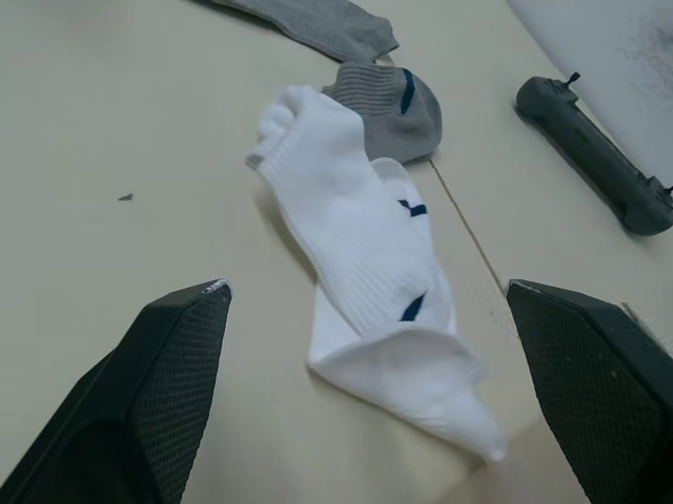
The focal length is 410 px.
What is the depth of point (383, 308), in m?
0.205
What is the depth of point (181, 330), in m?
0.072
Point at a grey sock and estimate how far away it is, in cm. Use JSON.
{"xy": [398, 107], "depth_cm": 35.4}
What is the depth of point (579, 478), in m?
0.072
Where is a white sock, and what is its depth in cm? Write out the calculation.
Location: (370, 252)
Edge pixels: (295, 87), (415, 424)
Size in the image = sqrt((415 - 295)^2 + (424 - 87)^2) = 358 px
Actual size ≈ 18.0 cm
Distance from the camera = focal length * actual size / size in the image = 410 * 18.0 / 358 = 20.6 cm
